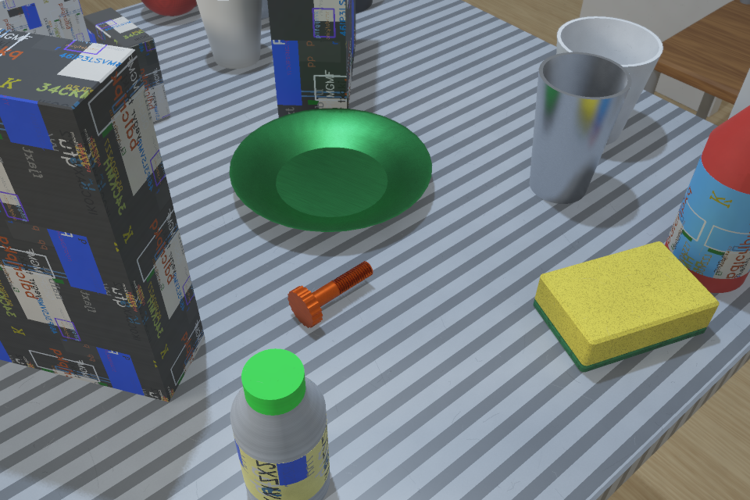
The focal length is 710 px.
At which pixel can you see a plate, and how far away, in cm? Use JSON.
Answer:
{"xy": [330, 169], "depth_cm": 61.5}

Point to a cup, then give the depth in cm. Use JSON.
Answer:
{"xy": [573, 122], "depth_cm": 52.9}

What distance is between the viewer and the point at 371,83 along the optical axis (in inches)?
28.51

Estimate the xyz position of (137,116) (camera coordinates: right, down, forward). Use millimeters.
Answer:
(-116, -65, 349)

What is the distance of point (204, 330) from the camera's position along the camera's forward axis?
491 mm

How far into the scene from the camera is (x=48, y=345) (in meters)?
0.440

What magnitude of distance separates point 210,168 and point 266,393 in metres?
0.332

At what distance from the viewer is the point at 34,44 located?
1.104 feet

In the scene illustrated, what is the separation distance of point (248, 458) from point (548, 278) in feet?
0.781

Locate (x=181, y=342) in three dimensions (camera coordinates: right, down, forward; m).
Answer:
(-0.122, 0.058, 0.449)

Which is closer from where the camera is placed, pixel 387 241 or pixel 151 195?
pixel 151 195

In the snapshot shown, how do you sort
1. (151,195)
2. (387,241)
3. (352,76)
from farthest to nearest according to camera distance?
(352,76), (387,241), (151,195)

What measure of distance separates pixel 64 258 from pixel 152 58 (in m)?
0.315

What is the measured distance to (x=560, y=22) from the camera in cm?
260.6

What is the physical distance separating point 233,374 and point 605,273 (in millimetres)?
260

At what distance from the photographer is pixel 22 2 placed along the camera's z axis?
69.2cm

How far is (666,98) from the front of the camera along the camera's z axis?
2246mm

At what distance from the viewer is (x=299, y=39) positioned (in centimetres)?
61.8
